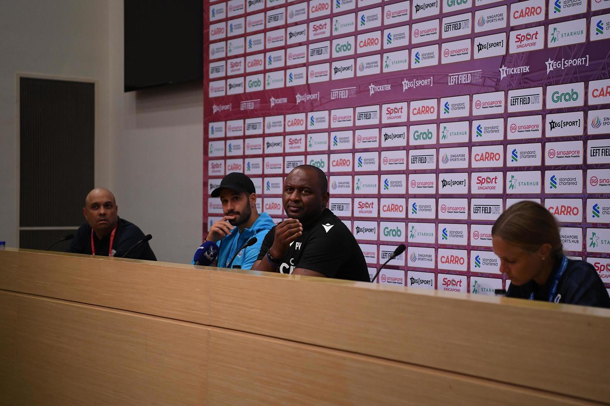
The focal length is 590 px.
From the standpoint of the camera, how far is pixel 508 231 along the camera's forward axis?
171 centimetres

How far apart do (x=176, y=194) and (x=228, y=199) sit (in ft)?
7.62

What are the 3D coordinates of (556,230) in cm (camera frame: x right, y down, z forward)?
(73, 8, 171)

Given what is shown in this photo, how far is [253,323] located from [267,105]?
2882mm

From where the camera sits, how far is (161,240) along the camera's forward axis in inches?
214

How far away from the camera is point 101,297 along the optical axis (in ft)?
7.04

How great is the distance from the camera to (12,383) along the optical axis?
2.48 m

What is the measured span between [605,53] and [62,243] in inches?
190

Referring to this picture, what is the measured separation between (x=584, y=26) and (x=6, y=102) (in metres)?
4.87

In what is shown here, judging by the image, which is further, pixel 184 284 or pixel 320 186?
pixel 320 186

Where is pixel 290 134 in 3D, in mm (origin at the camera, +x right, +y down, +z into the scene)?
(-105, -491, 4199)

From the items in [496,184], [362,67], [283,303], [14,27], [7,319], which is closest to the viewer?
[283,303]

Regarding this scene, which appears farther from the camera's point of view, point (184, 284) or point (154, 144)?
point (154, 144)

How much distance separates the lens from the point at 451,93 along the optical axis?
3.34 meters

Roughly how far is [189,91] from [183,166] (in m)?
0.67

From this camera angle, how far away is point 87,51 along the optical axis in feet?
19.3

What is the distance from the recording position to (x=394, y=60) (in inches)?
142

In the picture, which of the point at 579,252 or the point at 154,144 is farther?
the point at 154,144

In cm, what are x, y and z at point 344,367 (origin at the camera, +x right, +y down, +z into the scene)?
(10, 41, 147)

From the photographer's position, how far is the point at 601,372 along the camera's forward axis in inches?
43.6

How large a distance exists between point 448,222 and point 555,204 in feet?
1.95

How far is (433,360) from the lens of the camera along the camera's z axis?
51.9 inches

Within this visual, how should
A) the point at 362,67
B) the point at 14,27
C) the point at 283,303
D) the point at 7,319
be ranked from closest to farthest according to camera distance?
the point at 283,303 < the point at 7,319 < the point at 362,67 < the point at 14,27
